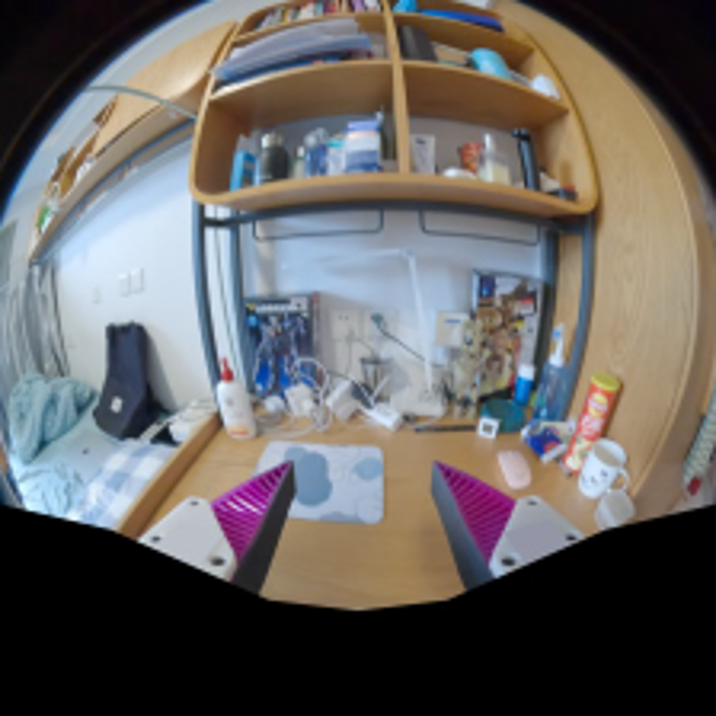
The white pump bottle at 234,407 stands 0.167 m high.
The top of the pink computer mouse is 0.019 m above the work surface.
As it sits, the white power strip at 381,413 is 0.046 m tall.
